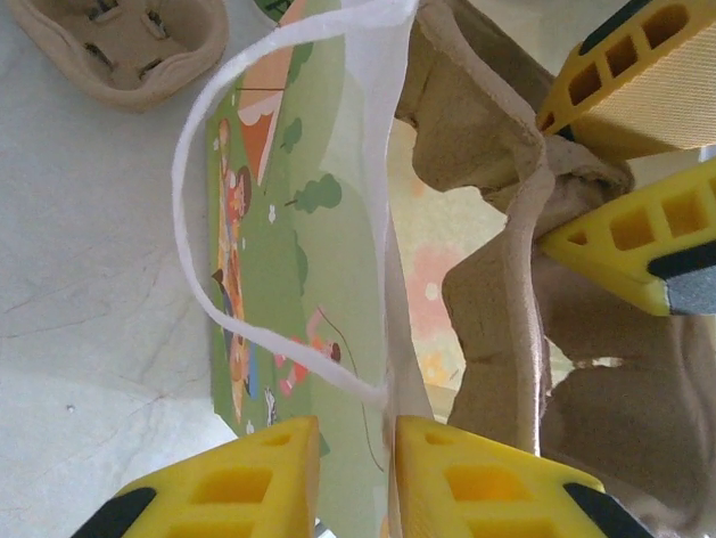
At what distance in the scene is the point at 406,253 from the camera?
1.279 ft

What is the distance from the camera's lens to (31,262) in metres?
0.28

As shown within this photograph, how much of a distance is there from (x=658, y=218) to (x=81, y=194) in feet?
1.04

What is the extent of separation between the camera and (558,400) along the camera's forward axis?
0.17 meters

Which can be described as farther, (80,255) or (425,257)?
(425,257)

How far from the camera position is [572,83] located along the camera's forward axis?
142mm

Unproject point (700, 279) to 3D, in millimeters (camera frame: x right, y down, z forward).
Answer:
(82, 3, 107)

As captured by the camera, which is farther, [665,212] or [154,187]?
[154,187]

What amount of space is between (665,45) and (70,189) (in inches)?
12.63

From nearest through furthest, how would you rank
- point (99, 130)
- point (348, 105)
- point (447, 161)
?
1. point (348, 105)
2. point (447, 161)
3. point (99, 130)

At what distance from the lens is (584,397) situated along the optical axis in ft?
0.54

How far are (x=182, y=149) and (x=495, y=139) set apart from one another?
25.4cm

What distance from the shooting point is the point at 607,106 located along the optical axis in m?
0.13

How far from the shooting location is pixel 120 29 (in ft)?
0.97

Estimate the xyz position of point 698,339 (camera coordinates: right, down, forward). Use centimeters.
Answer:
(11.2, 2.3, 14.7)

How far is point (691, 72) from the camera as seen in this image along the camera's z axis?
123 mm
